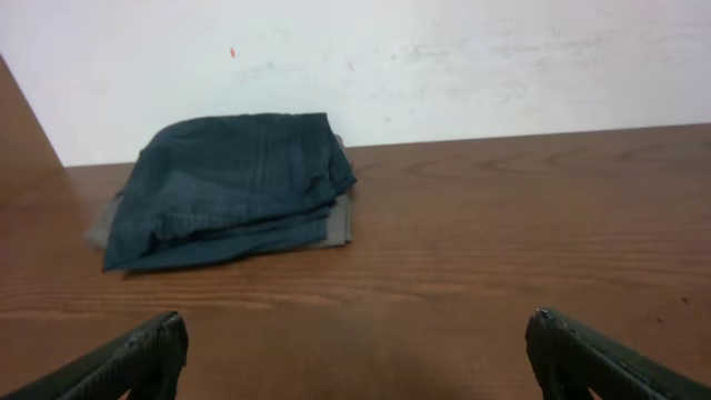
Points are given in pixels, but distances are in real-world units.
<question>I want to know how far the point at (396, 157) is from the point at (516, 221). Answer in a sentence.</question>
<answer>The actual distance between the point at (396, 157) and the point at (516, 221) is close to 220 mm.</answer>
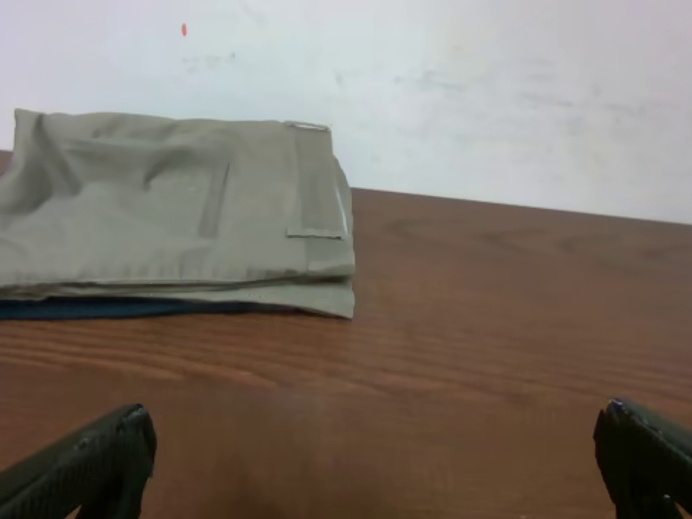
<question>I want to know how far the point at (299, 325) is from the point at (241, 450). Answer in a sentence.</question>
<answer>The actual distance between the point at (299, 325) and the point at (241, 450) is close to 118 mm.</answer>
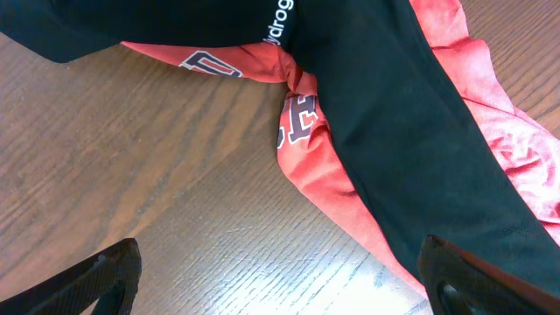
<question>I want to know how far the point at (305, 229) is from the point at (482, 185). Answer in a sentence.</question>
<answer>The actual distance between the point at (305, 229) and the point at (482, 185) is close to 154 mm.</answer>
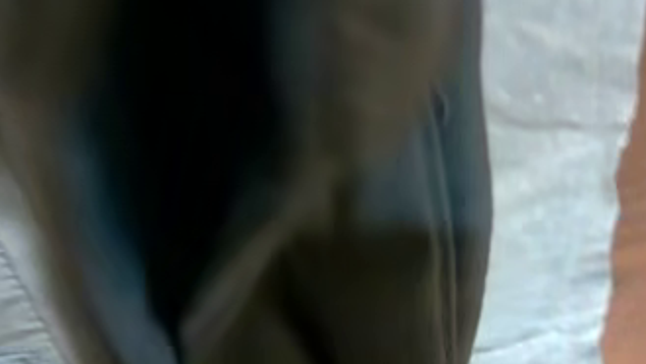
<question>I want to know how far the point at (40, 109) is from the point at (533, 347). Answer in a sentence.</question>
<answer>The actual distance between the point at (40, 109) and the point at (533, 347) is close to 209 mm.</answer>
